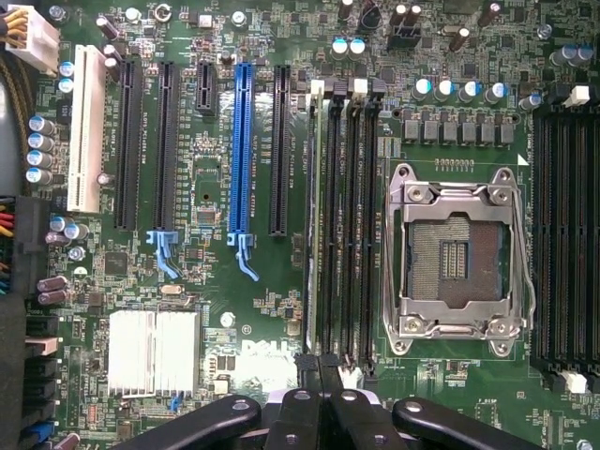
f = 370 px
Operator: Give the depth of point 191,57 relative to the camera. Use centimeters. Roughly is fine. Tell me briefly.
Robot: Somewhere near 20 centimeters.
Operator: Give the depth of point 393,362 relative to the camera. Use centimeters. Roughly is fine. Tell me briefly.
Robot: Somewhere near 20 centimeters.
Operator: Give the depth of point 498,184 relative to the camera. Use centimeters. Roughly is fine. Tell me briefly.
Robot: Somewhere near 20 centimeters.
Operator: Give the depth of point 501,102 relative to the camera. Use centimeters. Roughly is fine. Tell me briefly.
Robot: Somewhere near 20 centimeters.
